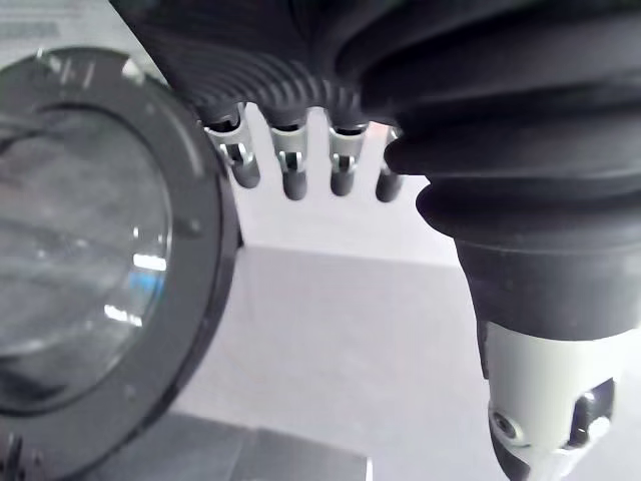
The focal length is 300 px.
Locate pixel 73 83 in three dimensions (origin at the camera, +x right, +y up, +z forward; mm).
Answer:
(-149, 99, 178)

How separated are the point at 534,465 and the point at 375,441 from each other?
2.881 feet

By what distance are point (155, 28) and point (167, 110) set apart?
14.1cm

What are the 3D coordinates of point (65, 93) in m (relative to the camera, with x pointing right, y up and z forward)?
(-0.156, 0.094, 0.180)

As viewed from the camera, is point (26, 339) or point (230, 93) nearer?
point (230, 93)

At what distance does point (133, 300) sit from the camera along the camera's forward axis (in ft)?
0.666

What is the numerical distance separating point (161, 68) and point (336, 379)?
3.306 ft

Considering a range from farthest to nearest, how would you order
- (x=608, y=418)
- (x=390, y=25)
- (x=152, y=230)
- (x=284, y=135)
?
(x=152, y=230) → (x=284, y=135) → (x=608, y=418) → (x=390, y=25)

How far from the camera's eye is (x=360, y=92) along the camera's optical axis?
0.212ft

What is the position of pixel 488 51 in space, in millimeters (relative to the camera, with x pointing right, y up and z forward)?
(22, 27, 42)

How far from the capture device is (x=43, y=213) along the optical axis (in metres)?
0.187

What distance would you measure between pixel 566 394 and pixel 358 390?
0.965 meters

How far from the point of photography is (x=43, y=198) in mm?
187

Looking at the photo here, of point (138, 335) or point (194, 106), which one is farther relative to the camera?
point (138, 335)

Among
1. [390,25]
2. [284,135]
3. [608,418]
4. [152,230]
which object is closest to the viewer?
[390,25]

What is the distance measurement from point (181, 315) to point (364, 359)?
3.033 feet

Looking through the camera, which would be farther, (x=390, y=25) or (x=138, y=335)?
(x=138, y=335)

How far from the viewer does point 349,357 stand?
104.6 cm

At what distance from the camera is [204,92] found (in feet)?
0.272

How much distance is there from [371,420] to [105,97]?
0.933 m

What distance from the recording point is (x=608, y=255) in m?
0.051

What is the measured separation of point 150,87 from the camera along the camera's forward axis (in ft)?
0.597

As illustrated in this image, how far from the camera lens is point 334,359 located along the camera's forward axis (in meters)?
1.037
